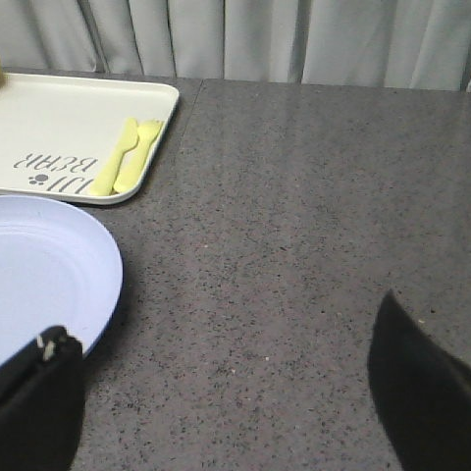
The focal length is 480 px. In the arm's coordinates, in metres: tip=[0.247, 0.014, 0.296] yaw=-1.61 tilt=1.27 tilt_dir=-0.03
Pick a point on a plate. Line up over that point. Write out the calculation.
Plate: at (1, 269)
Where the gripper would land: below the image
Error right in the image ≈ -0.183 m
Error up in the image ≈ 0.218 m
Image right, in the arm's axes = (cos(yaw), sin(yaw)) = (cos(-1.61), sin(-1.61)) = (-0.039, -0.999)
Image up, in the arm's axes = (-sin(yaw), cos(yaw)) = (0.999, -0.039)
Move = error right * image right + error up * image up = -0.183 * (-0.039, -0.999) + 0.218 * (0.999, -0.039) = (0.225, 0.174) m
New position = tip + move = (0.247, 0.014) + (0.225, 0.174) = (0.472, 0.188) m
Distance to move = sqrt(0.225^2 + 0.174^2) = 0.284 m
Lined up already (within 0.02 m)? 0.284 >= 0.02, so no
